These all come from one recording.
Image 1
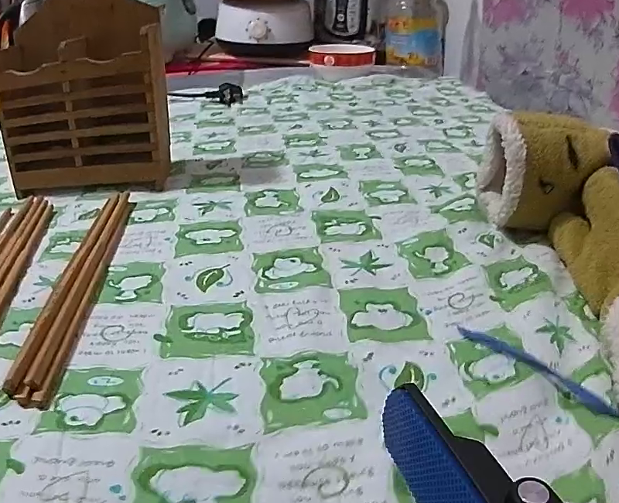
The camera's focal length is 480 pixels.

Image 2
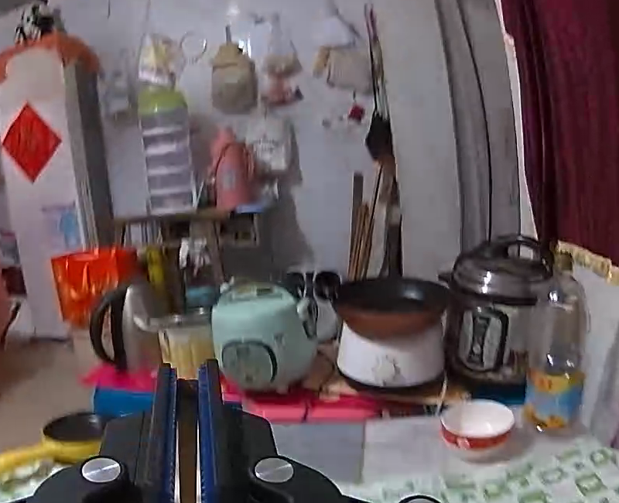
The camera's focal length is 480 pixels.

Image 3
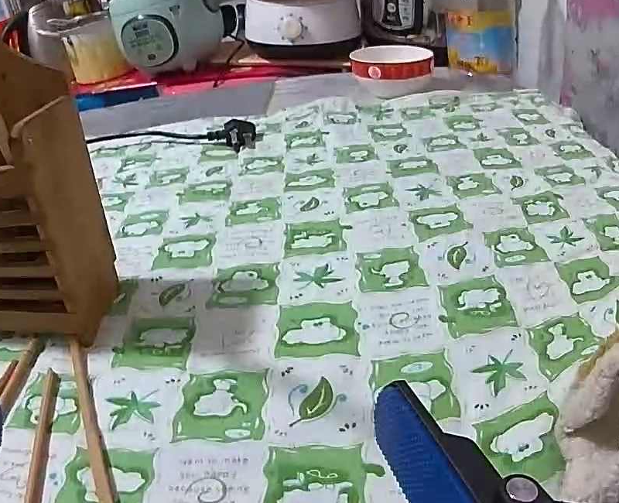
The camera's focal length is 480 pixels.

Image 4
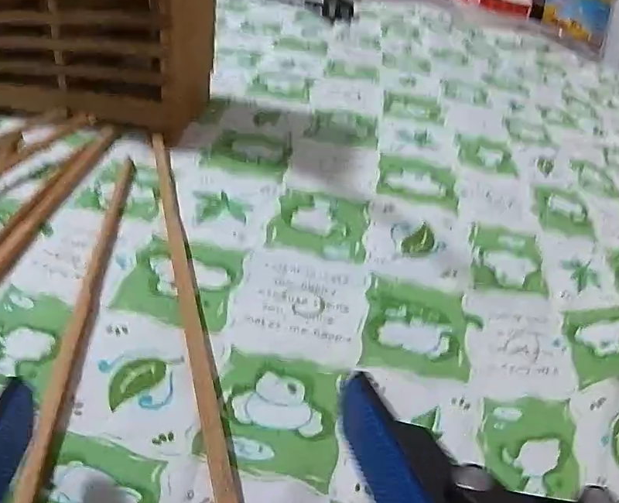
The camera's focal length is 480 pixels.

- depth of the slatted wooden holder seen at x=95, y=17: 8 in
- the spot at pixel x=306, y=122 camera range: 11 in
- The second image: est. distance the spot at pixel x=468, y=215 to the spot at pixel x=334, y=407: 62 in
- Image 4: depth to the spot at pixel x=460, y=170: 11 in
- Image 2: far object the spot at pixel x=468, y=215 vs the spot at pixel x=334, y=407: the spot at pixel x=468, y=215
